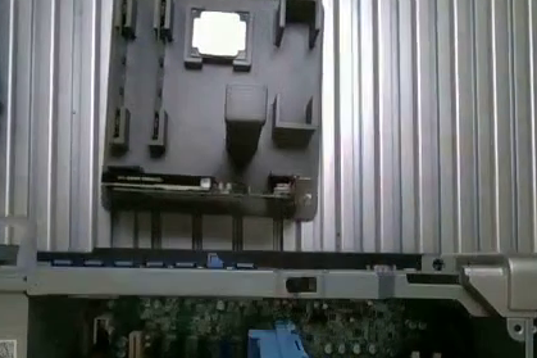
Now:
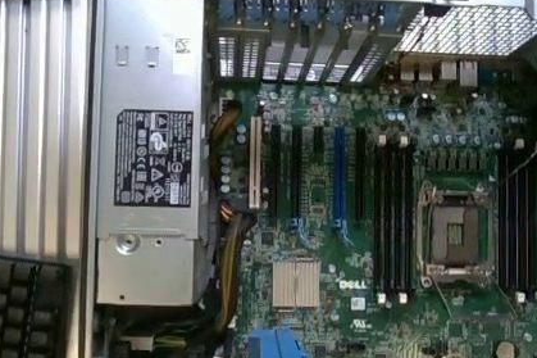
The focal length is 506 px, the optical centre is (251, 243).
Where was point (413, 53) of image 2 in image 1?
hidden
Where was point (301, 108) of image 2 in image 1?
[187, 316]
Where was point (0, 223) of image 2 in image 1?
out of view
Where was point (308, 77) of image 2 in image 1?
hidden
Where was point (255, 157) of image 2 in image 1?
out of view
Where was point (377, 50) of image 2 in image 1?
hidden
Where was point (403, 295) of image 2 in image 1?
out of view
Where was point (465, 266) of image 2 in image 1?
out of view
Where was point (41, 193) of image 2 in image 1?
out of view
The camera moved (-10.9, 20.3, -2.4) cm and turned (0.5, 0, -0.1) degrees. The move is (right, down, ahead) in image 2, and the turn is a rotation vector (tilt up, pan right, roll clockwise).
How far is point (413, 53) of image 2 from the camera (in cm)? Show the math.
Same point in image 1: hidden, so can't triangulate
Estimated depth ≈ 45.8 cm
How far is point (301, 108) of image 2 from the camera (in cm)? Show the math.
Same point in image 1: (187, 316)
Lens distortion: small
Without the rotation = (187, 316) rotated by (-0.5, 0, 0.1) degrees = (187, 320)
Shift in y = 320 − 108 = 212 px
Pixels from centre = 320 − 243 = 77 px
Depth = (focal length × move down − pixels from centre × move ahead) ÷ shift = (506 × 20.3 − 77 × (-2.4)) ÷ 212 = (10271.8 − (-184.8)) ÷ 212 = 10456.6 ÷ 212 = 49.3 cm
